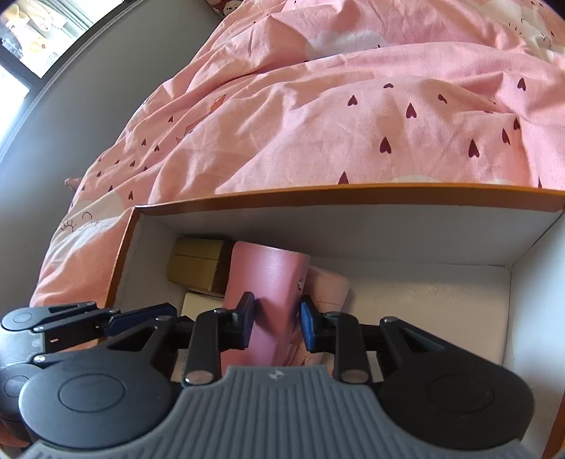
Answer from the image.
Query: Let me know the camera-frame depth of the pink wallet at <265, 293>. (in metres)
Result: 0.141 metres.
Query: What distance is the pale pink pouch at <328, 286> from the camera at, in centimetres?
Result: 15.2 centimetres.
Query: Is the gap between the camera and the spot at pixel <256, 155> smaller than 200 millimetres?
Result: No.
